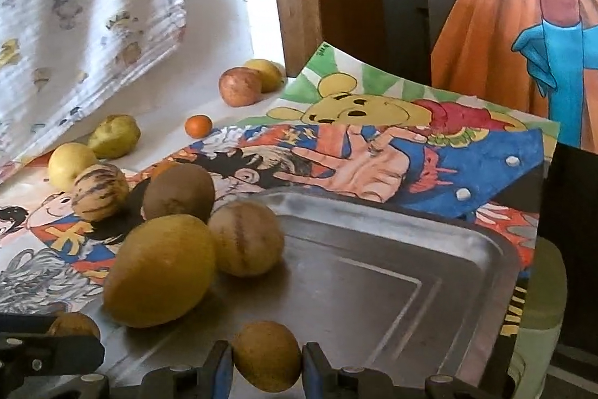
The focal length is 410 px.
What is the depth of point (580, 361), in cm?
73.6
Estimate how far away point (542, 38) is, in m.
0.490
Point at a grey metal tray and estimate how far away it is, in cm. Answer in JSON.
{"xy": [408, 296], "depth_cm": 21.0}
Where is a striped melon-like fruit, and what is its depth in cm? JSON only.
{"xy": [101, 188], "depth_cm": 31.1}
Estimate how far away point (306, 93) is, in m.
0.551
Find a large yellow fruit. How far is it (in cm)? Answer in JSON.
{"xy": [161, 274], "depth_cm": 19.9}
